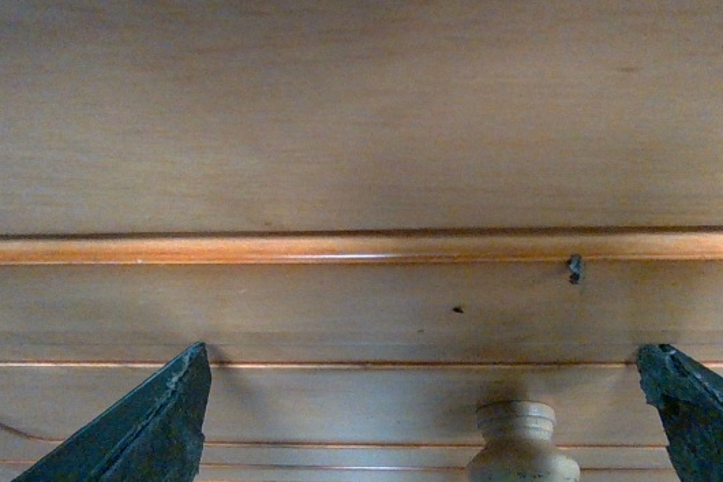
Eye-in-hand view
- Tell me how to nudge the arm so it's aiming right at the knob seen at (524, 464).
- right 2.3 centimetres, down 2.8 centimetres
